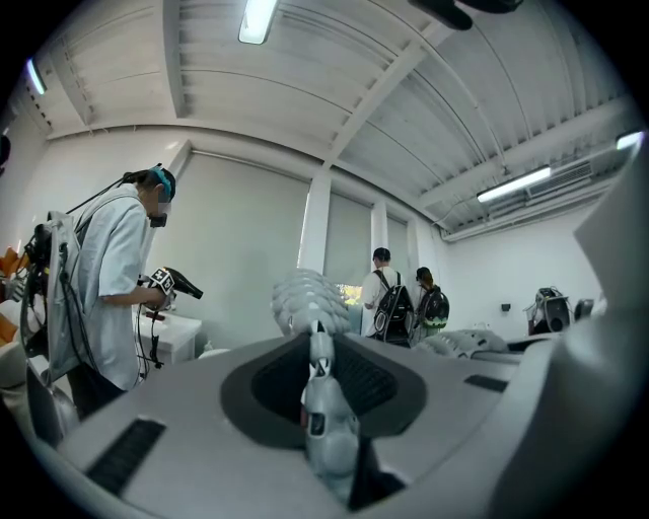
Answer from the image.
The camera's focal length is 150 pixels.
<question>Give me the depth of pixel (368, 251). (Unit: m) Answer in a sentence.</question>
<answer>The camera is separated from pixel (368, 251) by 1.94 meters.</answer>
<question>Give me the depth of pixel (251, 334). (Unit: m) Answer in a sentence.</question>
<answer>The camera is separated from pixel (251, 334) by 1.24 meters.</answer>
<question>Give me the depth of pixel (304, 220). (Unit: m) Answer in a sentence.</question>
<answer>The camera is separated from pixel (304, 220) by 1.61 meters.</answer>
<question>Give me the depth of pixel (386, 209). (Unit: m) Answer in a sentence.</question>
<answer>The camera is separated from pixel (386, 209) by 2.17 meters.</answer>
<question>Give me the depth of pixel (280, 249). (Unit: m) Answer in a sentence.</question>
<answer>The camera is separated from pixel (280, 249) by 1.48 meters.</answer>
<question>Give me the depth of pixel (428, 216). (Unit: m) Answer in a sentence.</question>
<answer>The camera is separated from pixel (428, 216) by 2.28 meters.</answer>
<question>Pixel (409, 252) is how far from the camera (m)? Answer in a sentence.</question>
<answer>The distance between the lens and pixel (409, 252) is 2.28 meters.</answer>
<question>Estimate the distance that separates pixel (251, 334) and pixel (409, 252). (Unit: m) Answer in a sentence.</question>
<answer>The real-world distance between pixel (251, 334) and pixel (409, 252) is approximately 2.43 meters.</answer>
